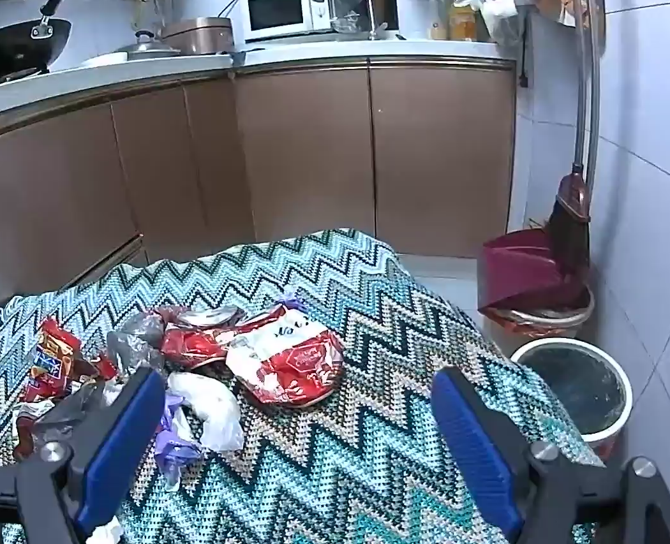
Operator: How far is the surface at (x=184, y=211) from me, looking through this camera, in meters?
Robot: 0.972 meters.
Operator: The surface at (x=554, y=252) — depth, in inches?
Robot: 31.0 inches.
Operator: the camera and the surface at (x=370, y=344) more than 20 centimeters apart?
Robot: Yes.
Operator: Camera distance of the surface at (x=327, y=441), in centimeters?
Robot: 28.5 centimeters.
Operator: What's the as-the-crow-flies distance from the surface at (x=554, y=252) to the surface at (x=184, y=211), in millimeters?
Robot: 920 millimeters.
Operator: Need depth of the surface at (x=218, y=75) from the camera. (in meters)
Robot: 1.063 meters.
